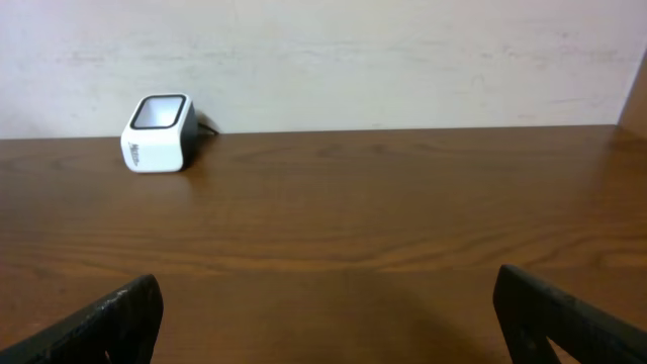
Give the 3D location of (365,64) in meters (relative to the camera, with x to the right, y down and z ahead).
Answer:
(0.076, -0.196, 0.552)

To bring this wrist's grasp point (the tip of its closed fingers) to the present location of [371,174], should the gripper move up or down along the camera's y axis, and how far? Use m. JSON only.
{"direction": "up", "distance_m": 0.044}

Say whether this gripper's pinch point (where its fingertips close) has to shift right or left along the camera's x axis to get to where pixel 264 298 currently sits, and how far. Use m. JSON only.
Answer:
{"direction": "left", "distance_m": 0.050}

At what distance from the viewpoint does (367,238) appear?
0.35m

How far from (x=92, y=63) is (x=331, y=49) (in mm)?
406

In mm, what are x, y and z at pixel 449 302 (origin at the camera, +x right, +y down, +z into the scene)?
(111, 105, 280)

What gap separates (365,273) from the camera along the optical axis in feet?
1.02

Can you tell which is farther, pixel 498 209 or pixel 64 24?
pixel 64 24

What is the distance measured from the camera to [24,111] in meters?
0.60

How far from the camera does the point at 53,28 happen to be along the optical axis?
0.53m

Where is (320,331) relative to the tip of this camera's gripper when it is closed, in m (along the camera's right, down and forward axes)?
(0.001, 0.086, 0.168)

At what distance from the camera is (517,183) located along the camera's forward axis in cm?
43.7

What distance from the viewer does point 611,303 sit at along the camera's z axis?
0.27 metres

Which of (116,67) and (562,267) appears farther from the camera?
(116,67)

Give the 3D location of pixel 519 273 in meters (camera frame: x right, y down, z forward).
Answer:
(0.052, 0.024, 0.086)

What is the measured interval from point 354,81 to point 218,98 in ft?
0.79

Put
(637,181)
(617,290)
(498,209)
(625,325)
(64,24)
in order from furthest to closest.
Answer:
(64,24) > (637,181) > (498,209) > (617,290) > (625,325)

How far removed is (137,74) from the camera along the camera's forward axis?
22.13 inches

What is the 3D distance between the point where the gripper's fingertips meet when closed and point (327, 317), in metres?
0.19

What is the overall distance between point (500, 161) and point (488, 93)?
0.15m

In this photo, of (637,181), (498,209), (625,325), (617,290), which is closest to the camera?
(625,325)

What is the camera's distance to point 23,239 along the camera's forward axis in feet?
1.22

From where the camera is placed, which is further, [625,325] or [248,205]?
[248,205]

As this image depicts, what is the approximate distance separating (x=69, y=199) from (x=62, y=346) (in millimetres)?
479

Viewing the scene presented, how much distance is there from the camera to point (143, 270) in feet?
1.07

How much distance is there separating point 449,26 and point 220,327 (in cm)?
53.1

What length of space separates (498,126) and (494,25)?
175 millimetres
